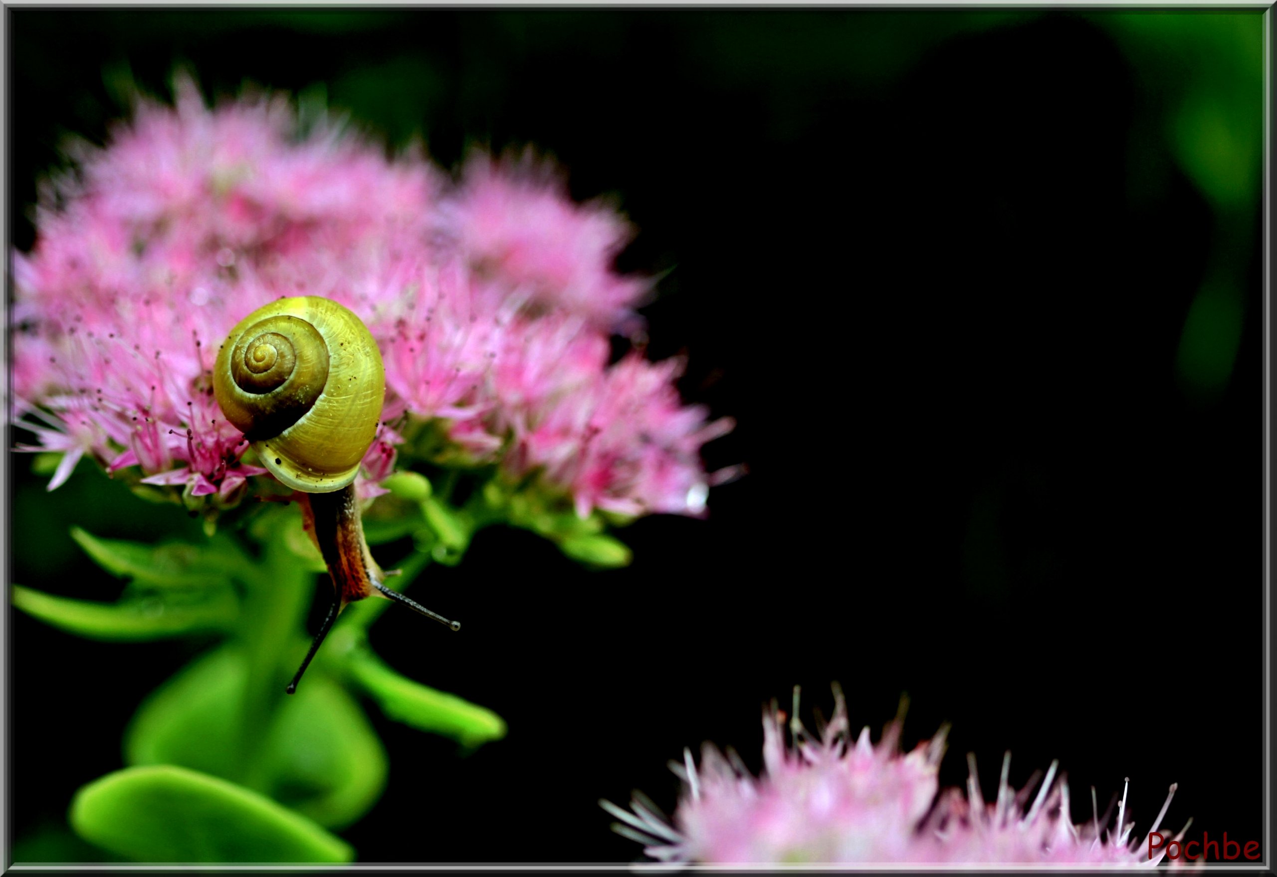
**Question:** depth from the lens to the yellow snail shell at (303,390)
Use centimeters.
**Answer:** 14.1 cm or so.

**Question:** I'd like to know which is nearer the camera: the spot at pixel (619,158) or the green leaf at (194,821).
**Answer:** The green leaf at (194,821) is in front.

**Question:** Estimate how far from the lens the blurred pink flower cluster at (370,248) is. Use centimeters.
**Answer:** Approximately 18.0 cm.

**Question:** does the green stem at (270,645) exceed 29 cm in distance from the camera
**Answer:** No

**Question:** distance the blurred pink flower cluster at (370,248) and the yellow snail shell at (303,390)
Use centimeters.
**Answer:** ~4.3 cm

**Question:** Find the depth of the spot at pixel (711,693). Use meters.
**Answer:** Approximately 0.207 m.

